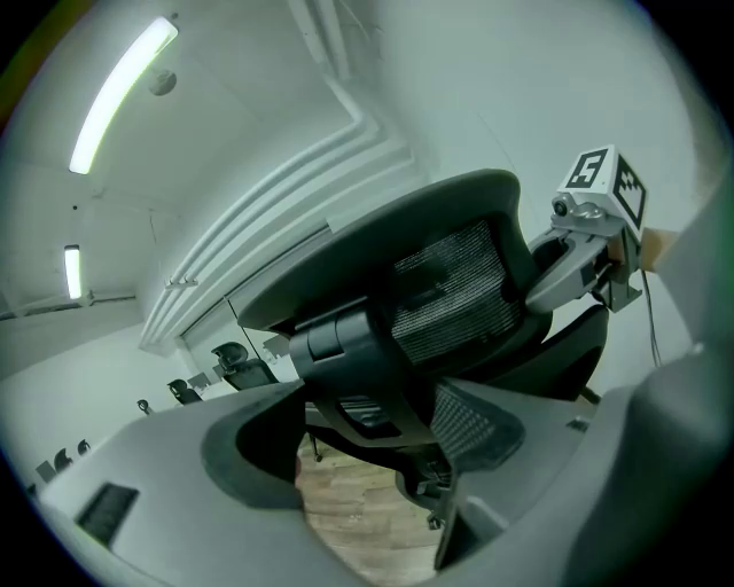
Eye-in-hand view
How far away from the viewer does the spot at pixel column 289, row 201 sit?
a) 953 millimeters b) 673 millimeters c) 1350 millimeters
c) 1350 millimeters
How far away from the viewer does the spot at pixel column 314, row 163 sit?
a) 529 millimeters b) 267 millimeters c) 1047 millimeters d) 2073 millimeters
c) 1047 millimeters
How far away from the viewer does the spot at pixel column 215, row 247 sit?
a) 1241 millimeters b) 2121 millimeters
a) 1241 millimeters
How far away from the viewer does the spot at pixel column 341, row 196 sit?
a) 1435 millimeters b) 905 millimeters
a) 1435 millimeters
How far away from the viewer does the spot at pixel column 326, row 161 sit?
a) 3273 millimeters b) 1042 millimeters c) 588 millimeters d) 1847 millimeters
b) 1042 millimeters
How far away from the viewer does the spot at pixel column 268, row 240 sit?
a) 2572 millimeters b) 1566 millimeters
b) 1566 millimeters
